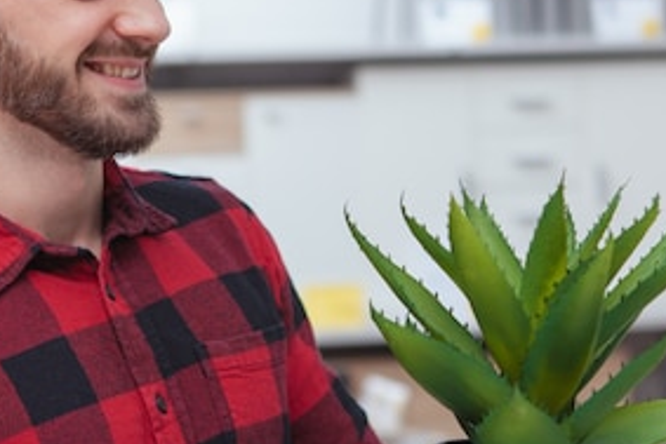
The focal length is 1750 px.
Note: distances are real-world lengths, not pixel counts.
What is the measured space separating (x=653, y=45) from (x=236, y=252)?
5101 mm

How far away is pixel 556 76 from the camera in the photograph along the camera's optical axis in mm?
6362

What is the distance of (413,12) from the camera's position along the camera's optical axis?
6.84 m

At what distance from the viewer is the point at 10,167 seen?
1330 millimetres

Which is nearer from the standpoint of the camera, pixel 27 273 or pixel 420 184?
pixel 27 273

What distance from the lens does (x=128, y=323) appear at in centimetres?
131

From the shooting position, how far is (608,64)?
6.37 meters

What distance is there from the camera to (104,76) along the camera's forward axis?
127 cm

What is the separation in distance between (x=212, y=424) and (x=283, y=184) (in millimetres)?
4939

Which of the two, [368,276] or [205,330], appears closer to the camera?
[205,330]

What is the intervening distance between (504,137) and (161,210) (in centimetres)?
495

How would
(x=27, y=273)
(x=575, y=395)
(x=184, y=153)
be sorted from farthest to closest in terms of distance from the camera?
(x=184, y=153) > (x=27, y=273) > (x=575, y=395)

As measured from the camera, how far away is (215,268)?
1.42m

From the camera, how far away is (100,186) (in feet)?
4.56

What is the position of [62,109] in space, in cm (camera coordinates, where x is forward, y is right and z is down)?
(126, -19, -8)

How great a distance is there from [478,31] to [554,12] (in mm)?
654

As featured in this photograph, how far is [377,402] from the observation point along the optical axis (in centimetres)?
425

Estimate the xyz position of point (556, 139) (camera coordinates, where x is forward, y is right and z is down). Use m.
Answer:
(6.34, 0.81, -0.30)

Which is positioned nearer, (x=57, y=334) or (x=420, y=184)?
(x=57, y=334)

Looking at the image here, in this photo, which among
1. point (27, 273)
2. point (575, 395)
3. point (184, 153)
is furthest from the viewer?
point (184, 153)

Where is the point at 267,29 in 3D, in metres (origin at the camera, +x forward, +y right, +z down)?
(6.75, -0.25, -0.74)

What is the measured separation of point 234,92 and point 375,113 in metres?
0.51

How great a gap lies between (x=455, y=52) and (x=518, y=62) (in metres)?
0.25
